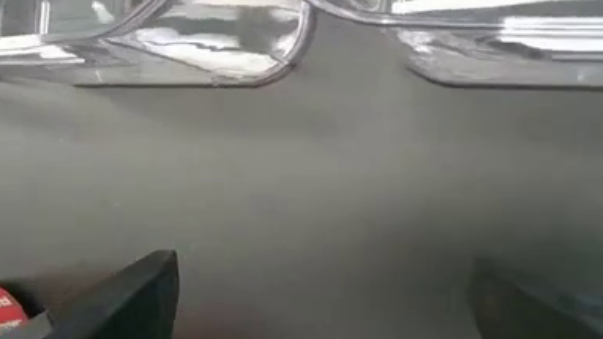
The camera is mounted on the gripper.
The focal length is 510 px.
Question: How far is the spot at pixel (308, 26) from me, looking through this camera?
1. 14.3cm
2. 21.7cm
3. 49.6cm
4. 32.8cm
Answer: 2.

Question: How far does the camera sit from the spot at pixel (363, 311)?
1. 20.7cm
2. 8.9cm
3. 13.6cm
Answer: 1.

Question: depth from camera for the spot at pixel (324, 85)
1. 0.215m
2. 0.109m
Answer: 1.

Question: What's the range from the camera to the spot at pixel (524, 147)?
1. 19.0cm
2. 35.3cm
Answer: 1.

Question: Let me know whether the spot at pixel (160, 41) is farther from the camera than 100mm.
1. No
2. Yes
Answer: 2.

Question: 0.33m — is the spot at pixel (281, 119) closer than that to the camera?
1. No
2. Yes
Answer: 2.

